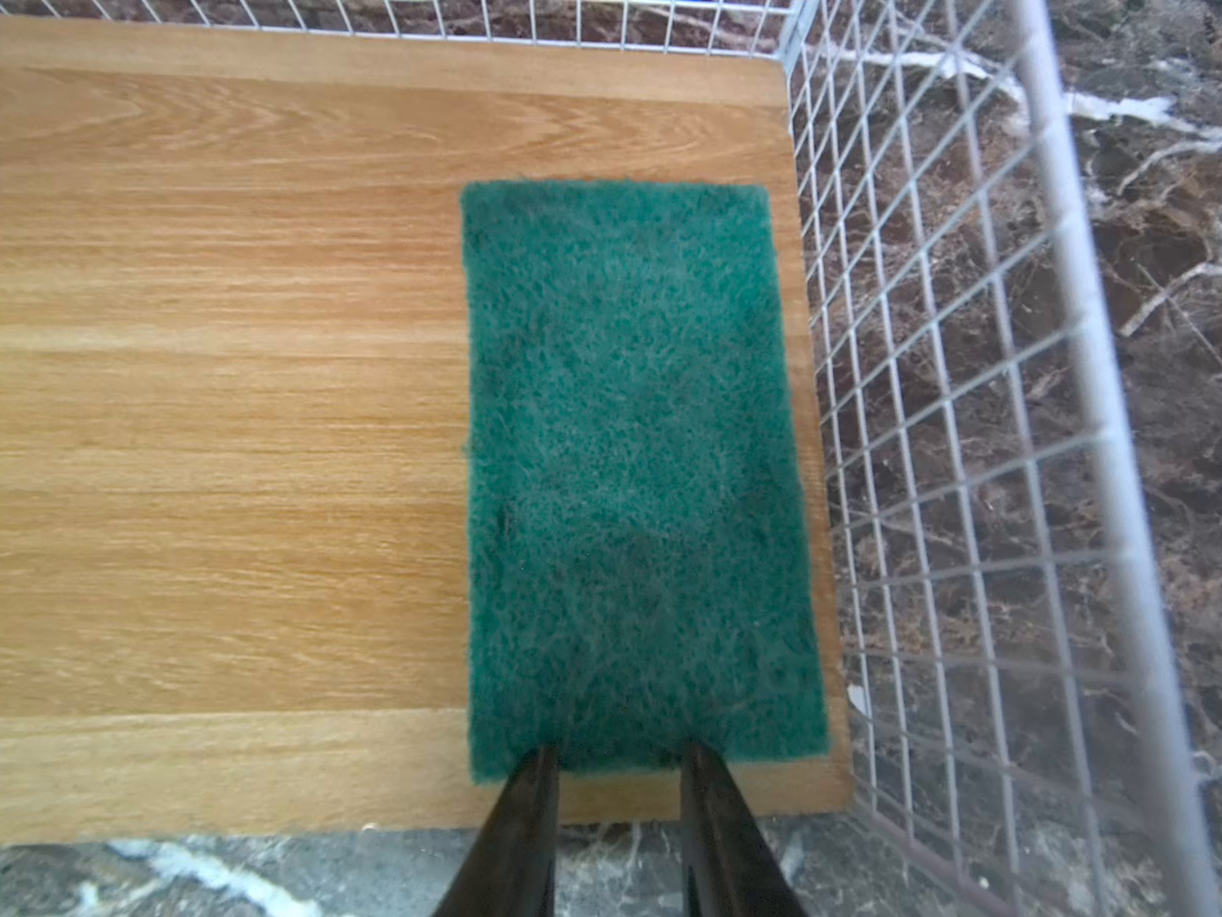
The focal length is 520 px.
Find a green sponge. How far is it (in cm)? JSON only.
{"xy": [645, 642], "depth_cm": 10.0}
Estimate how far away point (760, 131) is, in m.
0.151
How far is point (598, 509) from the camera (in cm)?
10.5
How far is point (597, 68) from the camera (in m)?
0.152
